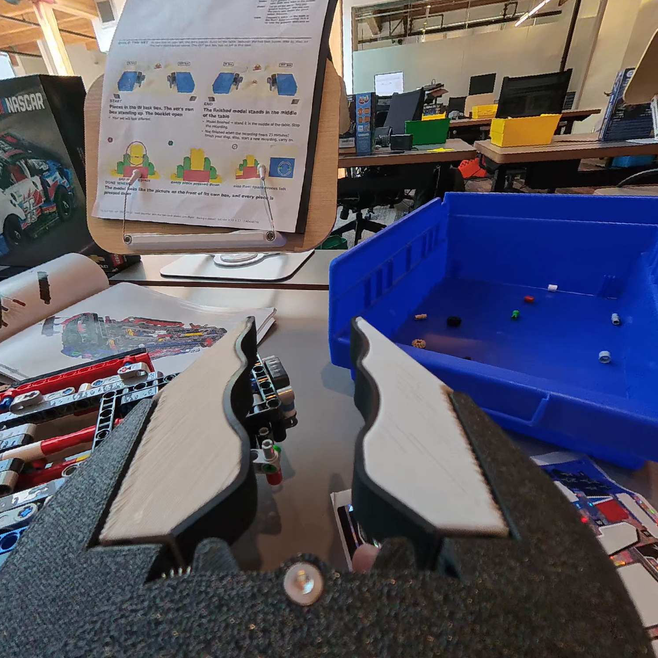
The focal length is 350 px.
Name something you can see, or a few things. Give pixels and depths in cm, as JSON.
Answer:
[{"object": "blue bin", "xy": [524, 400], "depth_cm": 20.9}, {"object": "paper stand", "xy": [321, 146], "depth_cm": 44.9}]

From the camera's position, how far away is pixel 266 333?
0.377 metres

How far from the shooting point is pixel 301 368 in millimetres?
316

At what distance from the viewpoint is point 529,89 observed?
283.3 centimetres

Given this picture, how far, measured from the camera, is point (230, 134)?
17.99 inches

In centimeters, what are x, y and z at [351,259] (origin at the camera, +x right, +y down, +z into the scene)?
(1.5, -5.0, 26.8)

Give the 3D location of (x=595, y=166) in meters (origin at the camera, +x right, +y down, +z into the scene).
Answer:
(1.063, -0.642, 1.558)

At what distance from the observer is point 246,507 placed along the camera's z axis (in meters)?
0.069

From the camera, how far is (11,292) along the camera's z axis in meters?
0.366

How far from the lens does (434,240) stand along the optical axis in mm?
421

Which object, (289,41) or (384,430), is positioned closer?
(384,430)

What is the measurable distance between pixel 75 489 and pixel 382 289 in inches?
11.16

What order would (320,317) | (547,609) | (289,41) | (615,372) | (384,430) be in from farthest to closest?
(289,41)
(320,317)
(615,372)
(384,430)
(547,609)

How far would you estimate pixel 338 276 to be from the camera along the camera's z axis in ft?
0.844

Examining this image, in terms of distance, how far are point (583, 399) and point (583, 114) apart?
4254mm

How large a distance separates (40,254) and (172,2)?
1.435 feet

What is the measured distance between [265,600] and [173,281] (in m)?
0.545

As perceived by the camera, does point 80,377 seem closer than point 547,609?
No
